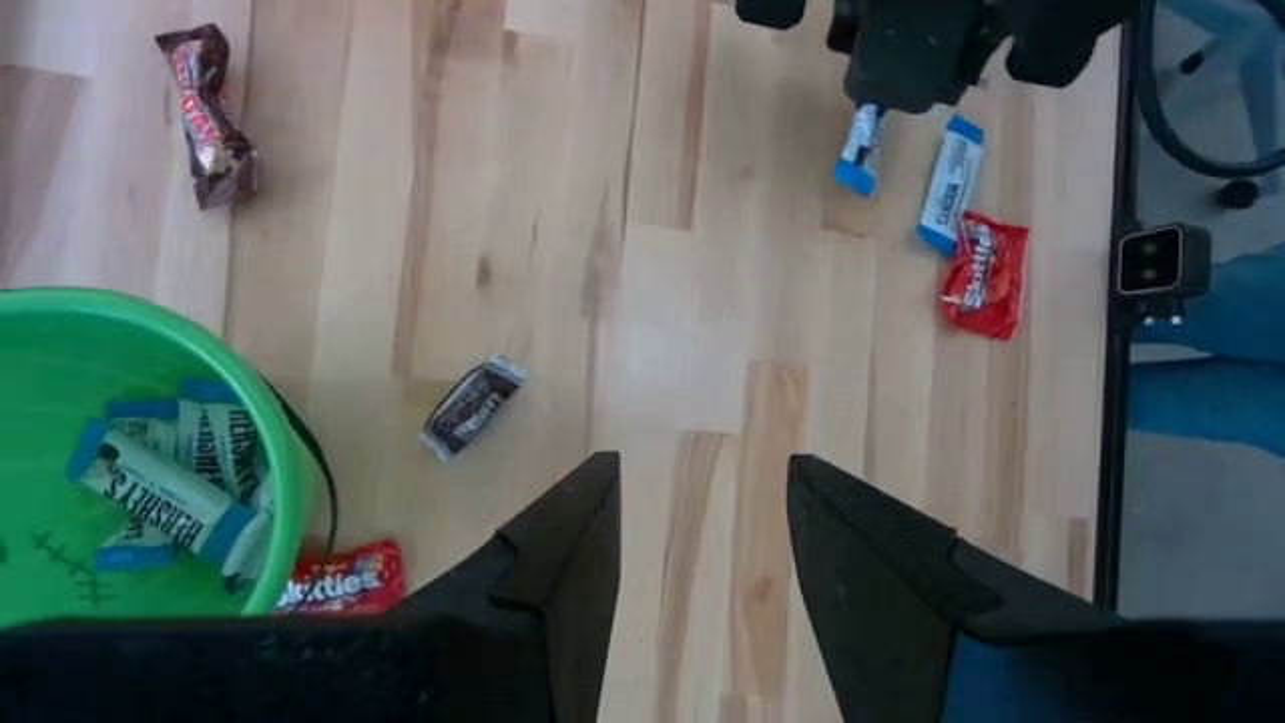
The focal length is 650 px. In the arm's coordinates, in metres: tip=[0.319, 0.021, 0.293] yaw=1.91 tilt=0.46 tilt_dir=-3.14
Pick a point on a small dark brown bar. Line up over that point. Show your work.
Small dark brown bar: pixel (472, 408)
Going straight down, the gripper lands at: (587, 439)
Gap right in the image ≈ -0.067 m
Gap up in the image ≈ 0.017 m
Image right, in the arm's axes = (cos(yaw), sin(yaw)) = (cos(1.91), sin(1.91)) = (-0.333, 0.943)
Image up, in the arm's axes = (-sin(yaw), cos(yaw)) = (-0.943, -0.333)
Move = gap right × image right + gap up × image up = -0.067 × (-0.333, 0.943) + 0.017 × (-0.943, -0.333) = (0.006, -0.069) m
Goal = tip + move = (0.319, 0.021) + (0.006, -0.069) = (0.325, -0.048) m
Length of the move = √(0.006² + (-0.069)²) = 0.069 m
Lined up before the move (within 0.02 m)? 0.069 ≥ 0.02, so no
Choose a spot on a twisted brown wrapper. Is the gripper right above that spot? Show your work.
Twisted brown wrapper: pixel (207, 141)
Going straight down, the gripper lands at: (587, 439)
Gap right in the image ≈ -0.208 m
Gap up in the image ≈ 0.161 m
Image right, in the arm's axes = (cos(yaw), sin(yaw)) = (cos(1.91), sin(1.91)) = (-0.333, 0.943)
Image up, in the arm's axes = (-sin(yaw), cos(yaw)) = (-0.943, -0.333)
Move = gap right × image right + gap up × image up = -0.208 × (-0.333, 0.943) + 0.161 × (-0.943, -0.333) = (-0.083, -0.250) m
Goal = tip + move = (0.319, 0.021) + (-0.083, -0.250) = (0.236, -0.229) m
Length of the move = √((-0.083)² + (-0.250)²) = 0.263 m
Lined up (within 0.02 m)? 0.263 ≥ 0.02, so no
